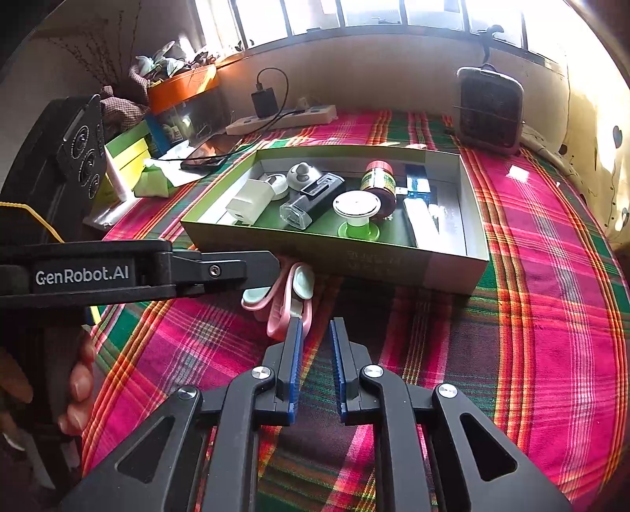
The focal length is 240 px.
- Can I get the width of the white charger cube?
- ~45 mm
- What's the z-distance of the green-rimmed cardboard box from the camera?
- ~125 mm
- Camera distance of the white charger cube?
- ~214 mm
